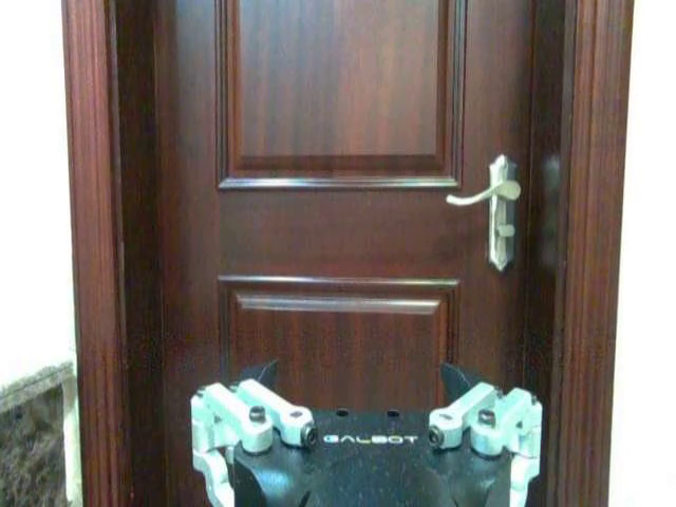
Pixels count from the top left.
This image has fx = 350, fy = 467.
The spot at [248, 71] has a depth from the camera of 24.9 in.
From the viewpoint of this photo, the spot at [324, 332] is 25.4 in away.
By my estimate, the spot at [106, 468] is 22.5 in from the camera.
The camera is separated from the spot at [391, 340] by 25.0 in.
